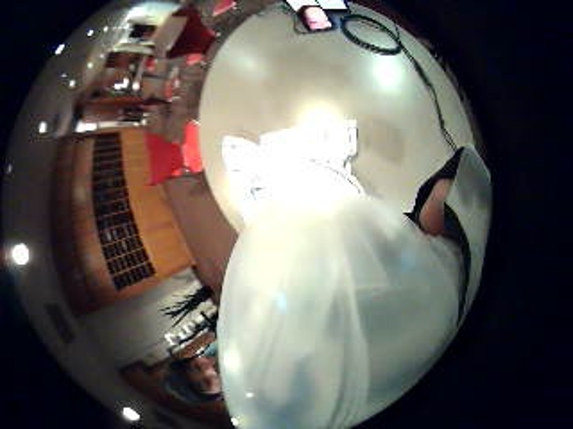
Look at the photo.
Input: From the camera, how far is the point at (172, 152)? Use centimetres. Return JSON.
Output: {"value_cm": 113}
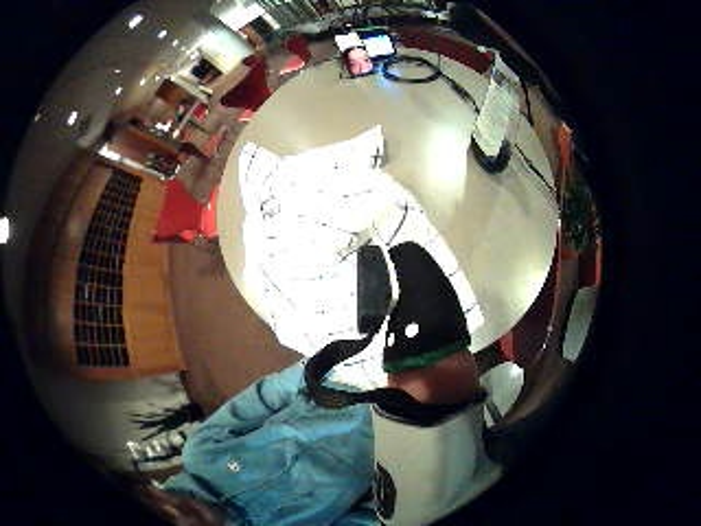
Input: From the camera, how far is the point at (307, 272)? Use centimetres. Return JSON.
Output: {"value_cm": 28}
